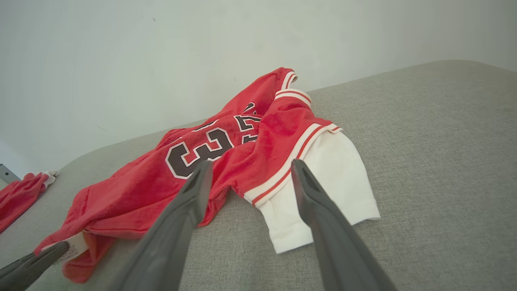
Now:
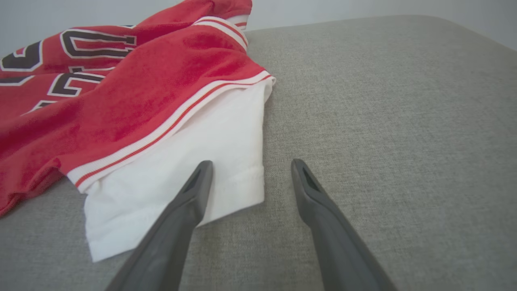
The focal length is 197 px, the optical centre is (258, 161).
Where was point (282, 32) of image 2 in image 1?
[326, 94]
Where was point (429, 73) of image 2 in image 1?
[458, 116]
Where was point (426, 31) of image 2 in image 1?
[451, 78]
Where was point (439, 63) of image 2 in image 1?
[465, 106]
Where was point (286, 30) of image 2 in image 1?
[328, 92]
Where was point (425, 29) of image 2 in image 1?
[450, 76]
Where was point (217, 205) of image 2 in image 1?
hidden
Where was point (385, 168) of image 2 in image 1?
[430, 193]
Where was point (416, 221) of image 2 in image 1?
[460, 229]
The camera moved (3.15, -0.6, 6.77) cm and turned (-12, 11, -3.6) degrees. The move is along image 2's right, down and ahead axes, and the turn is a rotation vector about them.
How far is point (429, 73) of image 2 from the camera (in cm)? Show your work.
Match in image 1: (458, 116)
Lens distortion: too large to triangulate
Estimated depth ~ 17.4 cm
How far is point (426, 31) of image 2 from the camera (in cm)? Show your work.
Match in image 1: (451, 78)
Lens distortion: too large to triangulate
Estimated depth ~ 24.1 cm
